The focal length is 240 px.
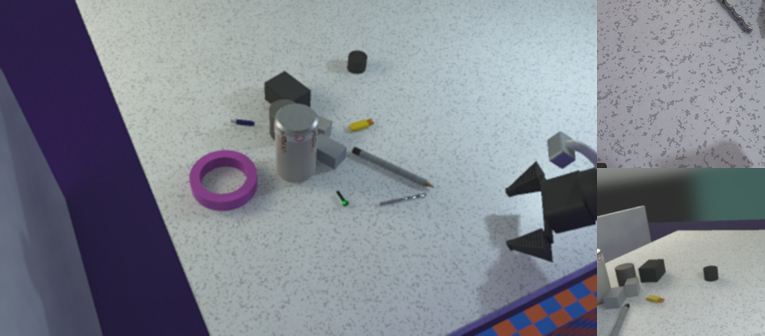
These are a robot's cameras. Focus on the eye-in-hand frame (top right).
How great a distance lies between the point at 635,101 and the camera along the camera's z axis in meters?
0.193

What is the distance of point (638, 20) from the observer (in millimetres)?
233

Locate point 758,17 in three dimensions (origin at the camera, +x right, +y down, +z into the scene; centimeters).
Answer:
(7.0, -6.0, 21.5)

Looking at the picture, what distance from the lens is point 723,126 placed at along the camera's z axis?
0.568 feet

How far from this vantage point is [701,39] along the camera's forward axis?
0.697ft

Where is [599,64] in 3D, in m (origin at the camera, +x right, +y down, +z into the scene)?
(-0.070, -0.016, 0.215)

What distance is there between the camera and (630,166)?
17.0 cm

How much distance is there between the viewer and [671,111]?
184 mm

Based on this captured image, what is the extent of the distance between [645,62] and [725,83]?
71 mm

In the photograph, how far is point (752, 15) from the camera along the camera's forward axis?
21.7 cm

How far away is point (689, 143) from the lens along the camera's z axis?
0.561 feet

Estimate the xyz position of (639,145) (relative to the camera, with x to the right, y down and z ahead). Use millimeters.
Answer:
(-29, 43, 176)

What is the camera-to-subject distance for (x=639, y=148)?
175 millimetres

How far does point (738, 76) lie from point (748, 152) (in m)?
0.059

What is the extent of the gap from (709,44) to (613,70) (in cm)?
8.4
